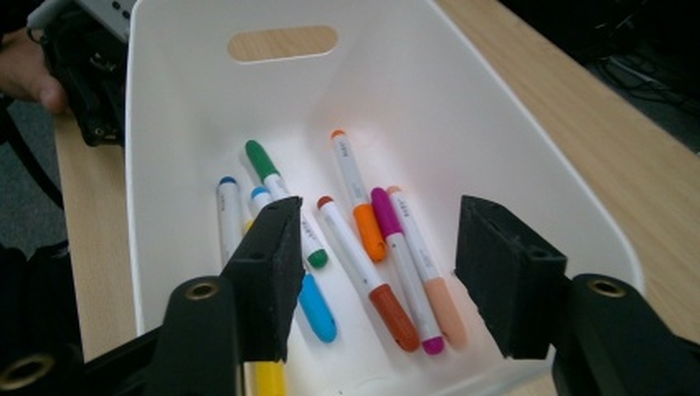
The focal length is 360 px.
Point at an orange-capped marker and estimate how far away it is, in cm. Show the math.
Pixel: (387, 306)
Endpoints: (318, 203), (413, 348)
Apparent span = √((413 - 318)² + (348 - 203)²) = 173 px
True span ≈ 13.1 cm
Depth = focal length · true span / apparent span = 360 · 13.1 / 173 = 27.3 cm
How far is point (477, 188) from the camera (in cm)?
22.9
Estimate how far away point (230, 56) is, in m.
0.26
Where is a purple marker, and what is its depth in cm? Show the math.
Pixel: (390, 226)
Endpoints: (374, 188), (437, 353)
Apparent span = √((437 - 374)² + (353 - 188)²) = 177 px
True span ≈ 13.2 cm
Depth = focal length · true span / apparent span = 360 · 13.2 / 177 = 26.8 cm
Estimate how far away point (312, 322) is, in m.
0.24
